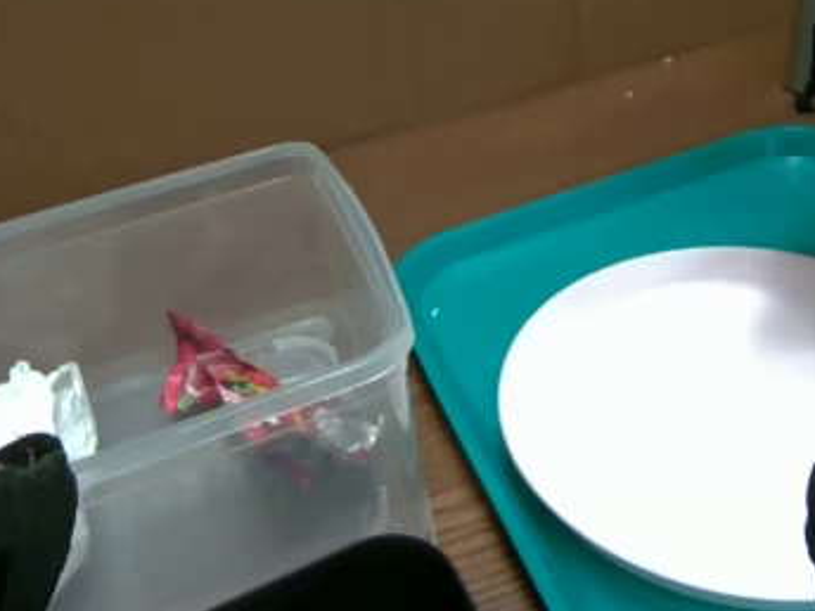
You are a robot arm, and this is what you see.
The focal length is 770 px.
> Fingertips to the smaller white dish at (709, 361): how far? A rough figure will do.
27 cm
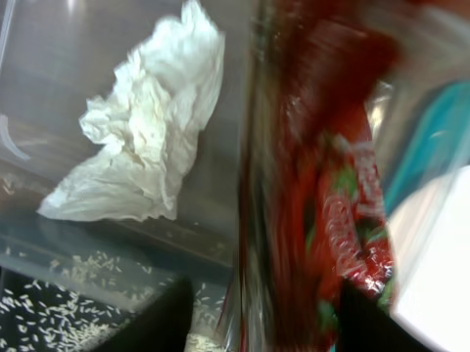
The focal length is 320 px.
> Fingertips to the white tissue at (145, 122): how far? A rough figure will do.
17 cm
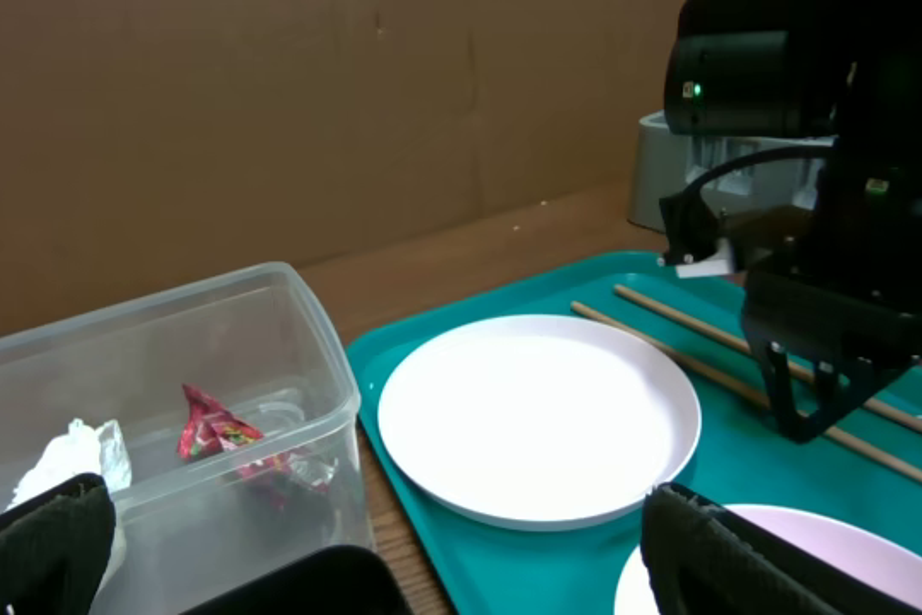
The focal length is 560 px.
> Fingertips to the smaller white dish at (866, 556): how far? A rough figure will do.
21 cm
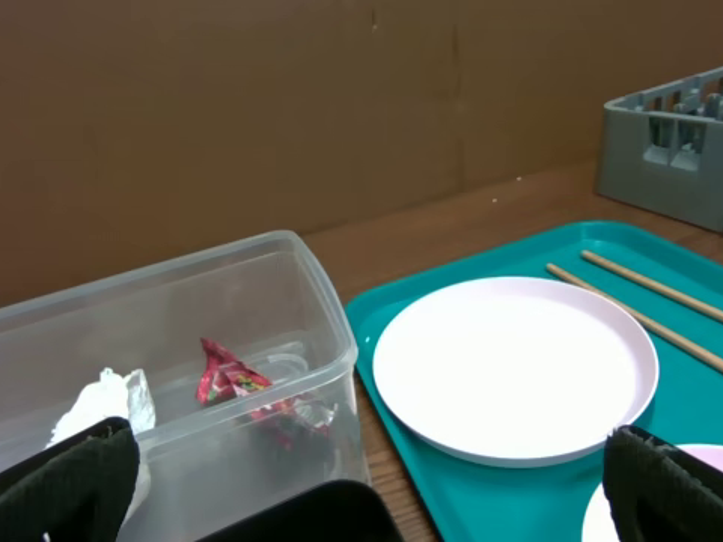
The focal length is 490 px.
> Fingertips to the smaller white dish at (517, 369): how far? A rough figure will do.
27 cm
